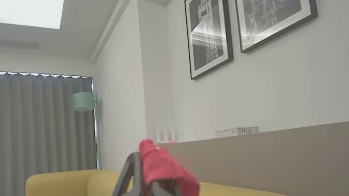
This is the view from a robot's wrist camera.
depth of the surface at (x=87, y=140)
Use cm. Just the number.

364.5

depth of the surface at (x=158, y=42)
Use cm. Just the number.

228.0

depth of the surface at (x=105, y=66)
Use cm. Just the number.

319.5

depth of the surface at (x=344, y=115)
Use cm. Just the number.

103.9

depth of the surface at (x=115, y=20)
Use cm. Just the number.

277.5

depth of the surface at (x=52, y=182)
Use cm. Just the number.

248.5

